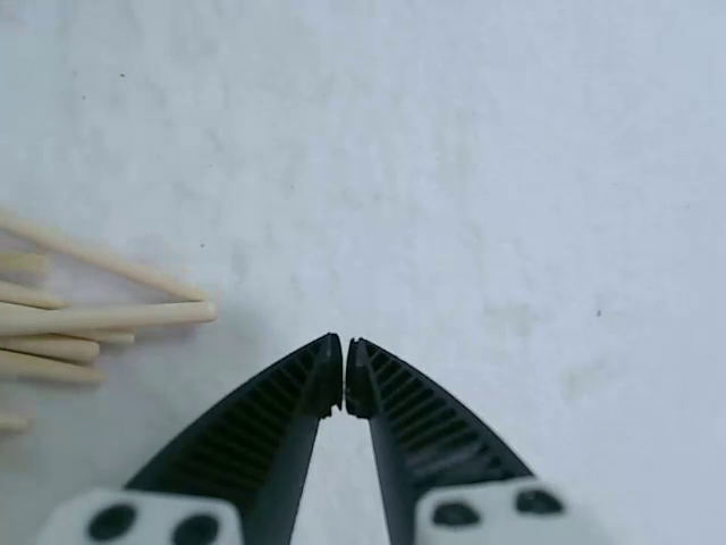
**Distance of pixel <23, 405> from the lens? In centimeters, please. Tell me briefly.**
The depth is 13.1 cm.

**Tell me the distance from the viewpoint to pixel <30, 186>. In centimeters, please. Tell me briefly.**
It's roughly 14.1 cm from the lens.

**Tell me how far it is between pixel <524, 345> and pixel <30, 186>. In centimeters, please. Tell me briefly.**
I get 17.6 cm.

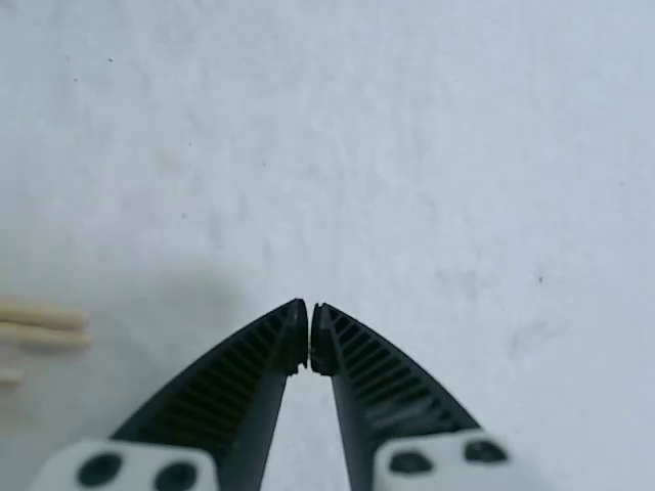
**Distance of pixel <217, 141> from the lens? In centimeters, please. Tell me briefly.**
The depth is 16.6 cm.

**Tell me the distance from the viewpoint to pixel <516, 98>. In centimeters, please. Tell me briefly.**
It's roughly 23.5 cm from the lens.

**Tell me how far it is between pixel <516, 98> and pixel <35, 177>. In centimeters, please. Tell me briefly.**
I get 21.2 cm.

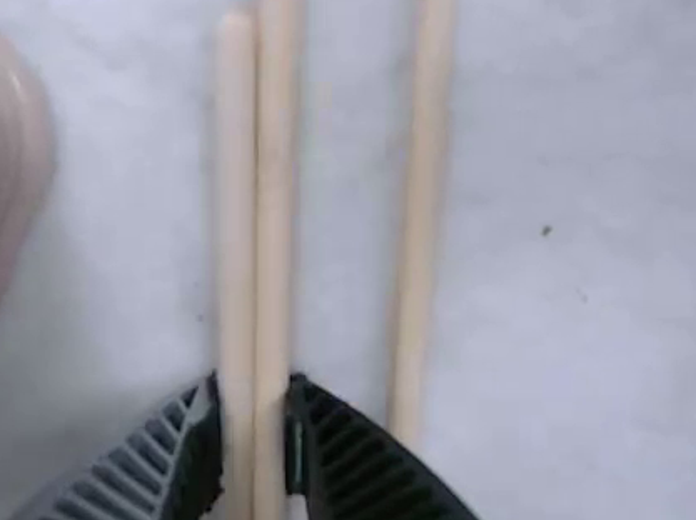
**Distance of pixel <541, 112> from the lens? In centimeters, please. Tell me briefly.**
The depth is 12.6 cm.

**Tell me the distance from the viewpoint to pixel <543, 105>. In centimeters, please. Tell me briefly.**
It's roughly 12.5 cm from the lens.

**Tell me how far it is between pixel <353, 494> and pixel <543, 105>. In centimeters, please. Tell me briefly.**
I get 6.8 cm.

